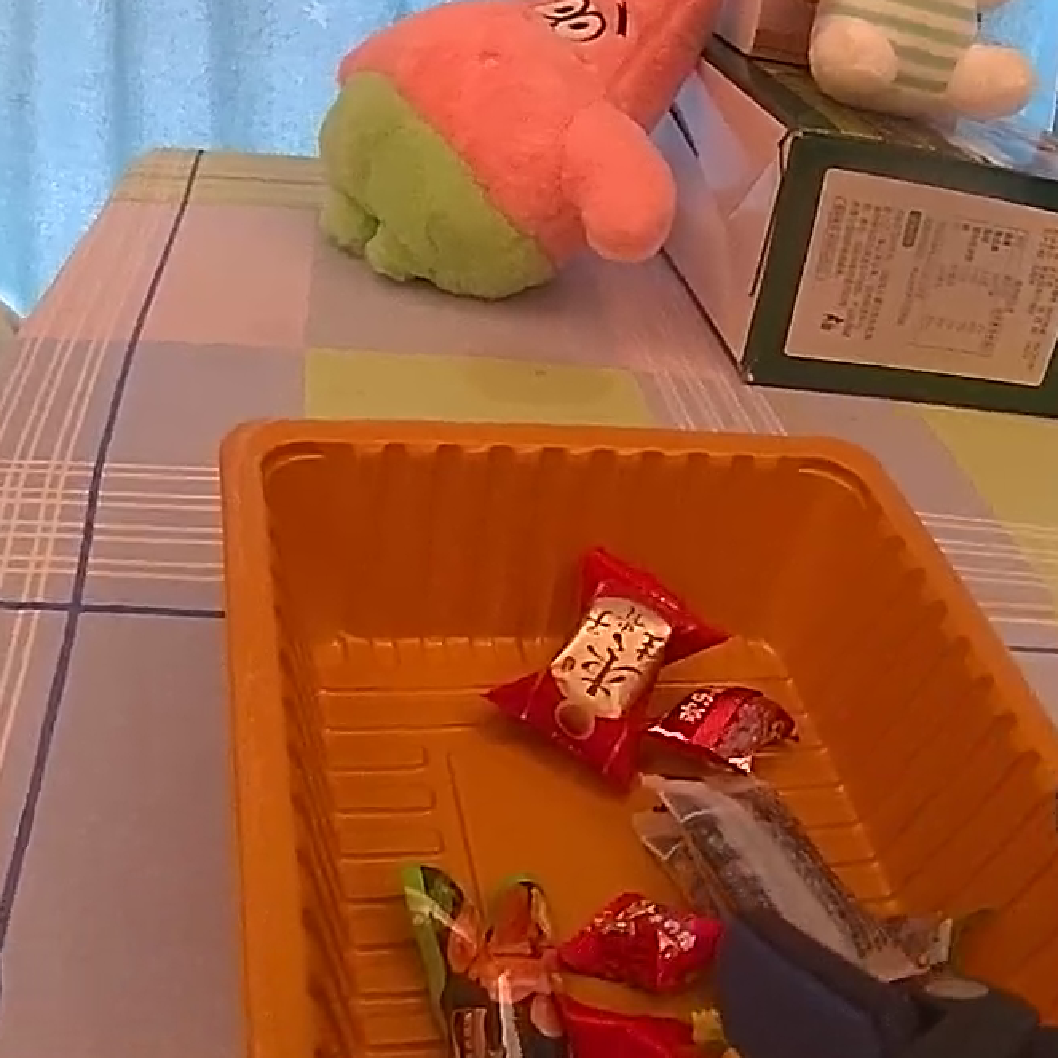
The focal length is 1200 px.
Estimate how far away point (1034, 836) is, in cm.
27.1
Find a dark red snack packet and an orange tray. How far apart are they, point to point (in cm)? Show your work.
Dark red snack packet: pixel (591, 701), depth ≈ 33.7 cm
Orange tray: pixel (394, 565), depth ≈ 36.8 cm
Gap across the image ≈ 6.8 cm
Depth gap = 36.8 - 33.7 = 3.1 cm
Total distance = sqrt(gap across the image^2 + depth gap^2) = sqrt(6.8^2 + 3.1^2) = 7.5 cm
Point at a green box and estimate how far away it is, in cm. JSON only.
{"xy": [865, 254], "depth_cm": 48.8}
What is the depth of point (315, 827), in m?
0.277
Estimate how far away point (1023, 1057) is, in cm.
8.0
